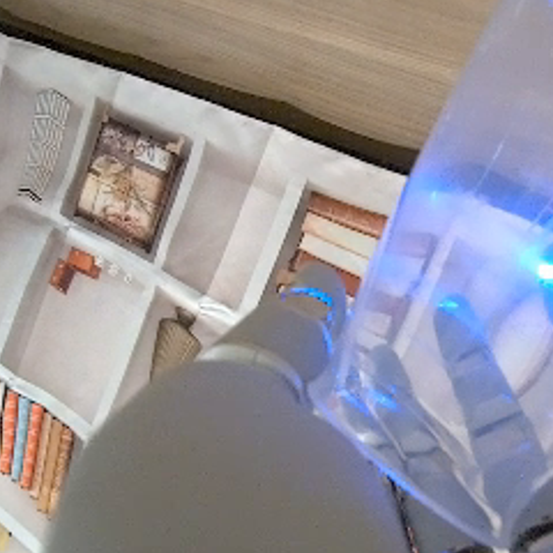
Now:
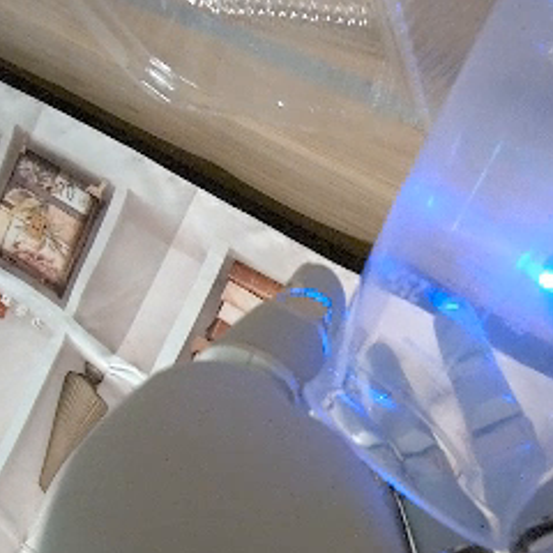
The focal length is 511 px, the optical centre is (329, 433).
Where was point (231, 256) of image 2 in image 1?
[309, 188]
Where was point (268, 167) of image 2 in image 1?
[346, 89]
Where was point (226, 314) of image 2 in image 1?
[308, 245]
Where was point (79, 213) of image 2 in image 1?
[160, 171]
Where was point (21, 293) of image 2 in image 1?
[112, 254]
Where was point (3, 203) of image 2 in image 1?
[91, 172]
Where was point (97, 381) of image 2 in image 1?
[190, 323]
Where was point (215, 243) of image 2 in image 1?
[293, 177]
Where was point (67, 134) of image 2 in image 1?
[145, 98]
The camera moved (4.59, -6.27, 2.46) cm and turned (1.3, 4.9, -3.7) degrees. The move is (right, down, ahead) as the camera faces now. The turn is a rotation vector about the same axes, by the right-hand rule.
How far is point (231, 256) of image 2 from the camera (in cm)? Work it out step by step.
In image 1: (309, 188)
Lens distortion: small, but non-square pixels can throw off triangulation
Depth: about 50.6 cm
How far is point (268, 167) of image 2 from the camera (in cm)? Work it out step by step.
In image 1: (346, 89)
Lens distortion: small, but non-square pixels can throw off triangulation
Depth: about 44.2 cm
